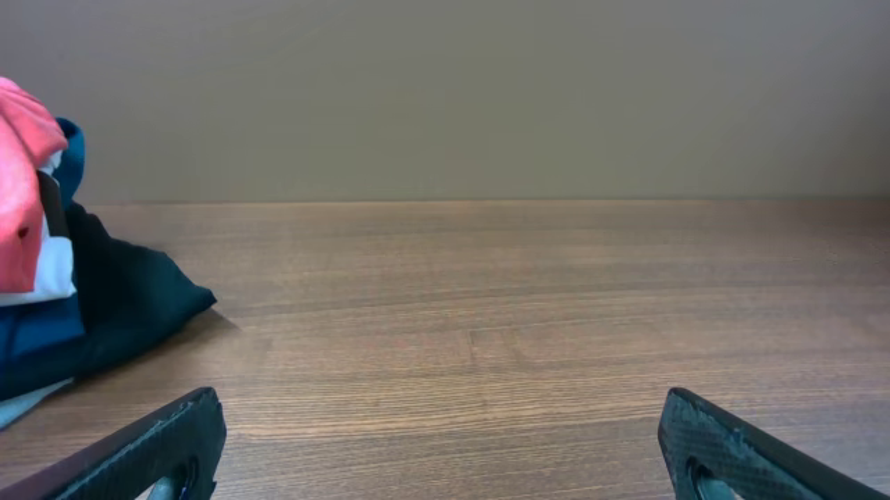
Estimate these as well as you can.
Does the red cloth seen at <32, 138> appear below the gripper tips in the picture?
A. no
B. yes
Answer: A
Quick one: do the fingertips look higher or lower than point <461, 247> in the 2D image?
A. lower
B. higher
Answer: A
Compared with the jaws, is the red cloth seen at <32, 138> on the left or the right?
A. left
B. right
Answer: A
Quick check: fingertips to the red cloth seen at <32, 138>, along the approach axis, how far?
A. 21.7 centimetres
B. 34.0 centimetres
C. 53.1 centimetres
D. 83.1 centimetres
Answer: A
